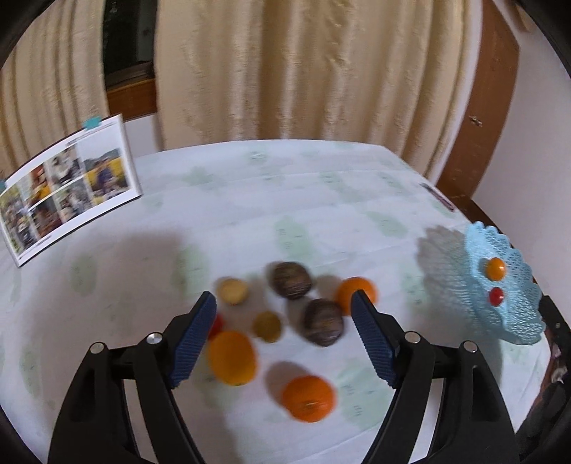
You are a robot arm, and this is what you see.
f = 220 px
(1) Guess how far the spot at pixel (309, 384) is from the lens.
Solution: 12.6cm.
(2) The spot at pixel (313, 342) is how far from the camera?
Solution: 16.7cm.
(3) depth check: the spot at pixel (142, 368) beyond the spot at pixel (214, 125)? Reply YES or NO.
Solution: NO.
